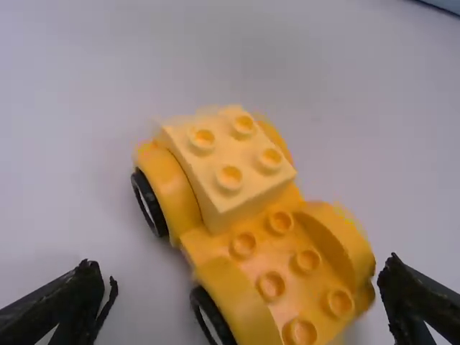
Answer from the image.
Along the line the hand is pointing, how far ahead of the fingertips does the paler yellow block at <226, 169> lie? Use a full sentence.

The axial distance from the jaws to the paler yellow block at <226, 169> is 1.3cm.

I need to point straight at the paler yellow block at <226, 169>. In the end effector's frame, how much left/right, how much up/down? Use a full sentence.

The alignment correction needed for the paler yellow block at <226, 169> in the end effector's frame is 0.4cm to the left and 3.4cm up.

